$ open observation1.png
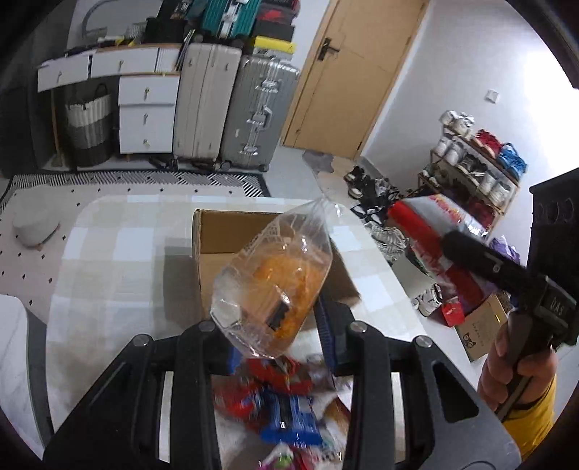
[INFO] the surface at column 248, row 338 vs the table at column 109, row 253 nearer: the surface at column 248, row 338
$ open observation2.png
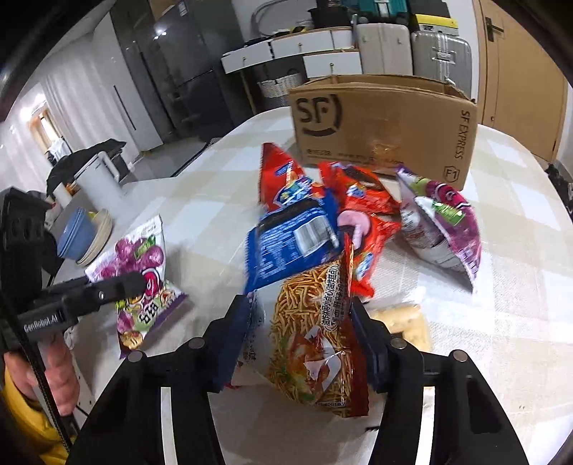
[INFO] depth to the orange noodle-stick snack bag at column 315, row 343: 9.8 cm
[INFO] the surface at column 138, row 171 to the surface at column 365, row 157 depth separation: 185.8 cm
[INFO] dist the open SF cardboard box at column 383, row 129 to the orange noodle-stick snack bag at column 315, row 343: 19.8 cm
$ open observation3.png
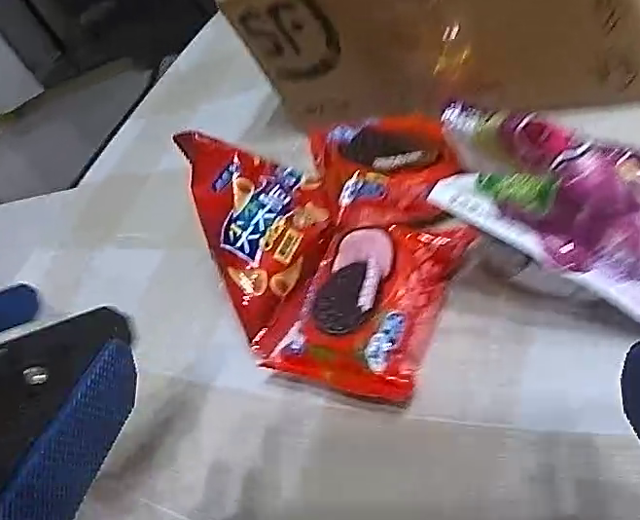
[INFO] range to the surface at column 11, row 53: 262.8 cm
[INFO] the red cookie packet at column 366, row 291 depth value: 20.7 cm
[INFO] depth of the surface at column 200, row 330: 30.1 cm
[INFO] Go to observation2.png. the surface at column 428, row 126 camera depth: 14.6 cm
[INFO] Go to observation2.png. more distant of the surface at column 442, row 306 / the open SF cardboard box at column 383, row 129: the open SF cardboard box at column 383, row 129
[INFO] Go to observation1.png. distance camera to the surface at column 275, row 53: 116.4 cm
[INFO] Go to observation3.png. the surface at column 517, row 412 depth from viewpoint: 16.9 cm
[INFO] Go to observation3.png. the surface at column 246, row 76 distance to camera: 48.5 cm
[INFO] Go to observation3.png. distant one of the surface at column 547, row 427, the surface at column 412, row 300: the surface at column 412, row 300
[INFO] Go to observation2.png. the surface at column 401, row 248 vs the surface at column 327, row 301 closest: the surface at column 327, row 301
